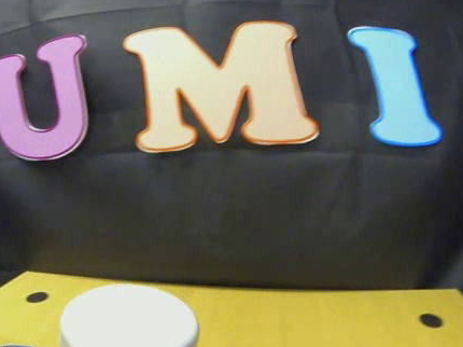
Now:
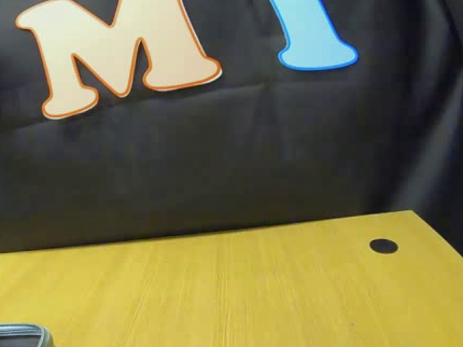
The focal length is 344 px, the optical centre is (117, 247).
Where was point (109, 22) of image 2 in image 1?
[218, 62]
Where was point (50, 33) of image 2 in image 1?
[157, 62]
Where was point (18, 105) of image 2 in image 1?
[110, 129]
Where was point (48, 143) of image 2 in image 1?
[133, 174]
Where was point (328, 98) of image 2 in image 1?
[408, 175]
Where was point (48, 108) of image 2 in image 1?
[144, 139]
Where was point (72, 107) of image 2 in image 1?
[168, 143]
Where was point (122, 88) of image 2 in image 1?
[221, 134]
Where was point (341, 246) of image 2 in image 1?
[393, 316]
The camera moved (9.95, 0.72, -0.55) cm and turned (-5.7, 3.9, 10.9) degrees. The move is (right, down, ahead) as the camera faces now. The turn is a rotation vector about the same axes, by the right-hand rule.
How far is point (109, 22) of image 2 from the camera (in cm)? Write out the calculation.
Same point in image 1: (218, 62)
Lens distortion: too large to triangulate
Estimated depth ≈ 58.3 cm
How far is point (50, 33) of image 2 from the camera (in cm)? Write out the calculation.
Same point in image 1: (157, 62)
Lens distortion: too large to triangulate
Estimated depth ≈ 61.1 cm
